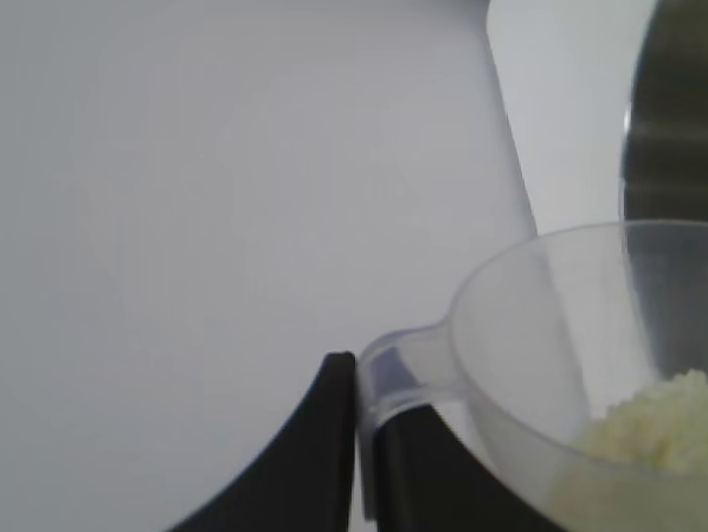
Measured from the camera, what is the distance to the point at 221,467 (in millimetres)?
459

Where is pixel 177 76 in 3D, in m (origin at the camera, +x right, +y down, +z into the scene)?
(-0.181, -0.195, 0.630)

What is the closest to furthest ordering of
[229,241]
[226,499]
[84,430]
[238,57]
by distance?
1. [226,499]
2. [84,430]
3. [229,241]
4. [238,57]

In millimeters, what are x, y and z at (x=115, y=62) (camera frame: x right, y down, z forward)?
(-240, -205, 618)

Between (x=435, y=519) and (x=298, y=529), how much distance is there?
0.015 m

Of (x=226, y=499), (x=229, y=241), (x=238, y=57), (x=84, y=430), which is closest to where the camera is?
(x=226, y=499)

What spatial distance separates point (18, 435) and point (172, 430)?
0.338ft

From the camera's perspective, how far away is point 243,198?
1.875ft

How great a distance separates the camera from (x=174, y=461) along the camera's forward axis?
45.5 centimetres

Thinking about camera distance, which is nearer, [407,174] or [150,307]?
[150,307]

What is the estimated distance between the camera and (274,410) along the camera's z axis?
48.8 centimetres

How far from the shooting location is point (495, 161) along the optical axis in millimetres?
683

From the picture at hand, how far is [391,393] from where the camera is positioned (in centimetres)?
10.1

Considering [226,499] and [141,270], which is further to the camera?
[141,270]

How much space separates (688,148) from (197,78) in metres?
0.513

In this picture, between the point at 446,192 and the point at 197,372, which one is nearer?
the point at 197,372

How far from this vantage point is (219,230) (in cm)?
54.8

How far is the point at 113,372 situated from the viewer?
0.470 m

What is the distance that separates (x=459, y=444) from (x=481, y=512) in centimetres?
1.8

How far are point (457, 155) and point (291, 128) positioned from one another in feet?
0.607

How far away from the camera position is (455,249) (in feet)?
1.977

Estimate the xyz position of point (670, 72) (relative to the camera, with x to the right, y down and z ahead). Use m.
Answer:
(0.125, -0.076, 0.239)

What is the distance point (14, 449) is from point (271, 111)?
0.383 m
